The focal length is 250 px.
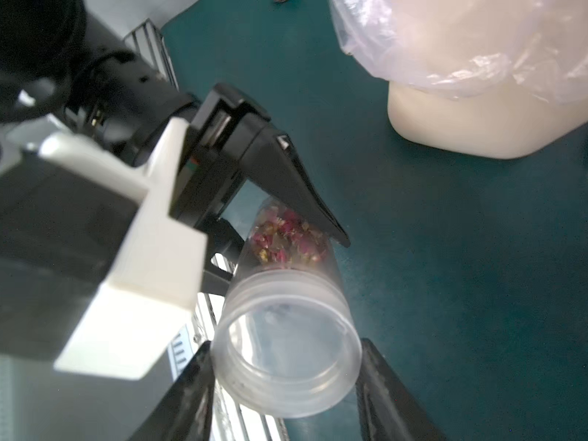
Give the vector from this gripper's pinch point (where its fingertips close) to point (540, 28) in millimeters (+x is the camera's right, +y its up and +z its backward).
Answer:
(125, 137, -28)

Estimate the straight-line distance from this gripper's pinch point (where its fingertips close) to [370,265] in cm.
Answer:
25.5

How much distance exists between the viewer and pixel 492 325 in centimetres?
28.8

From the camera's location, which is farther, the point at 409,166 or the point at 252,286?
the point at 409,166

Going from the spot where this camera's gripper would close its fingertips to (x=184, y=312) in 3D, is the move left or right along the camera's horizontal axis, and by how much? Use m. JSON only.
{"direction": "left", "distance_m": 0.020}

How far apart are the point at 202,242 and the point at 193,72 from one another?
1.729 ft

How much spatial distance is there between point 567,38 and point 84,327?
0.715 feet

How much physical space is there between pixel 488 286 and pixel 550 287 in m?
0.057

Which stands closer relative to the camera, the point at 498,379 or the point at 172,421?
the point at 172,421

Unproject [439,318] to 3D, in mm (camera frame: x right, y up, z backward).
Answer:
(169, -107, -301)

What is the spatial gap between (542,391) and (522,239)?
0.477ft

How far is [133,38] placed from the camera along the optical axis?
50.6 cm

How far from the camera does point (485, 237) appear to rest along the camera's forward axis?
0.305 metres

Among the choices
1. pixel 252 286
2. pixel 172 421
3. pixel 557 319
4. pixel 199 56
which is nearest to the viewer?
pixel 172 421

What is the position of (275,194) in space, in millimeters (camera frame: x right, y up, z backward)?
(-10, 13, -126)

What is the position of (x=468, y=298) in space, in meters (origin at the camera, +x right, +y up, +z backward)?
(0.200, -0.084, -0.298)

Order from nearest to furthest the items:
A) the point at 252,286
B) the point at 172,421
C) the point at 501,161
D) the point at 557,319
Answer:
the point at 172,421 < the point at 252,286 < the point at 557,319 < the point at 501,161

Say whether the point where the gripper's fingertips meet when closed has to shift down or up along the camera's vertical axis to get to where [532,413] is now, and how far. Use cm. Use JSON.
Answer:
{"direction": "down", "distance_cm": 13.5}

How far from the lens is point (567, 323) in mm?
273

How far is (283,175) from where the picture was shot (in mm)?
123

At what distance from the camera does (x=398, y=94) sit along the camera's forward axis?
0.275m

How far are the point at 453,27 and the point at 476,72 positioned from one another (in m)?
0.031

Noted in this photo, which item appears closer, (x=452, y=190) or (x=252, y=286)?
(x=252, y=286)

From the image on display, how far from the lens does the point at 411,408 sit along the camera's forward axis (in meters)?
0.068

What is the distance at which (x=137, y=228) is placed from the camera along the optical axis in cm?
5.8

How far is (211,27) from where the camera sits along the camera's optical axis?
0.488 meters

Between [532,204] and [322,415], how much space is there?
1.116 feet
